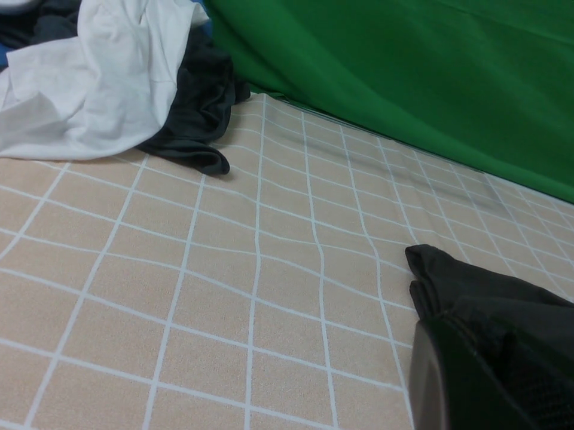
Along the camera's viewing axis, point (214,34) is 0.598 metres out.
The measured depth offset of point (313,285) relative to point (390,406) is 0.063 metres.
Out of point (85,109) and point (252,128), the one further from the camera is point (252,128).
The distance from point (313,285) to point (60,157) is 0.199 metres.
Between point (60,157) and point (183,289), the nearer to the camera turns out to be point (183,289).
